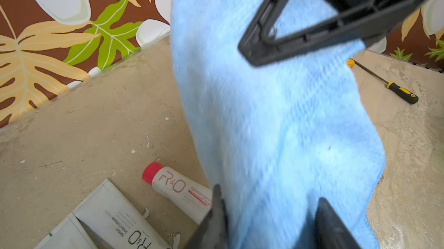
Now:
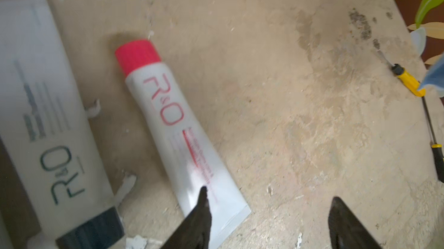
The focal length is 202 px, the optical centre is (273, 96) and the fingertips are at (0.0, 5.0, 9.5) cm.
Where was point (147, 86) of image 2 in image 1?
[161, 181]
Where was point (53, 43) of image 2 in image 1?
[116, 193]
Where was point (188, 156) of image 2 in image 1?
[196, 201]
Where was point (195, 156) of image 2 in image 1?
[199, 198]
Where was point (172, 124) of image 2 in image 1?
[181, 190]
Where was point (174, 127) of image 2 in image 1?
[183, 191]
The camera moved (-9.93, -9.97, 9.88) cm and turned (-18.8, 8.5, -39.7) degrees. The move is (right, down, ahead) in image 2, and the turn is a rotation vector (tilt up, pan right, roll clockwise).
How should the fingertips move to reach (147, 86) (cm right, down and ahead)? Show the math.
Match in image 1: (161, 181)
Lens distortion: small, but non-square pixels can throw off triangulation
Depth ≈ 14.7 cm
Right of the camera = (x − centre x) × depth ÷ focal length = (147 − 273) × 14.7 ÷ 202 = -9.2 cm
Down from the camera = (y − centre y) × depth ÷ focal length = (86 − 96) × 14.7 ÷ 202 = -0.7 cm
Offset = (right, down, depth) − fingertips = (-9.2, -0.7, 14.7) − (0.0, 5.0, 9.5) = (-9.2, -5.7, 5.2) cm
Between the fingers? no
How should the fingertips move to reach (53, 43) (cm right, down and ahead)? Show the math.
Match in image 1: (116, 193)
Lens distortion: small, but non-square pixels can throw off triangulation
Depth ≈ 14.1 cm
Right of the camera ≈ -15.4 cm
Down from the camera ≈ -3.5 cm
Offset = (right, down, depth) − fingertips = (-15.4, -3.5, 14.1) − (0.0, 5.0, 9.5) = (-15.4, -8.5, 4.6) cm
Between the fingers? no
